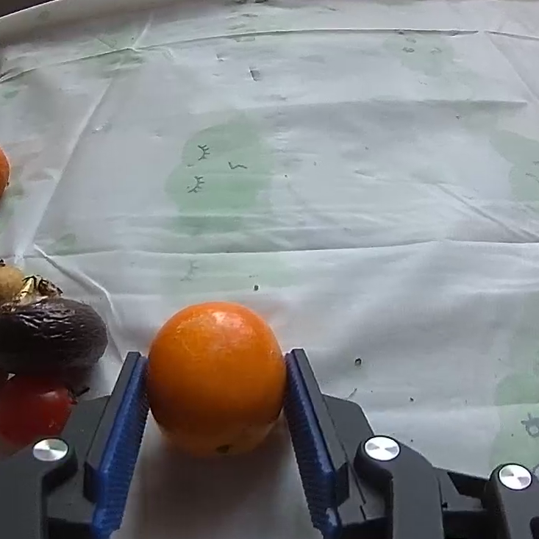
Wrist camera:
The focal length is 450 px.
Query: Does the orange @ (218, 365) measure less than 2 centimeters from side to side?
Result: No
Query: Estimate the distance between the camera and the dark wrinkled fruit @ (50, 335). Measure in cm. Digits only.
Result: 11.8
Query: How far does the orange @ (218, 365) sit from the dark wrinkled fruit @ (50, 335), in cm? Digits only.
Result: 4.8
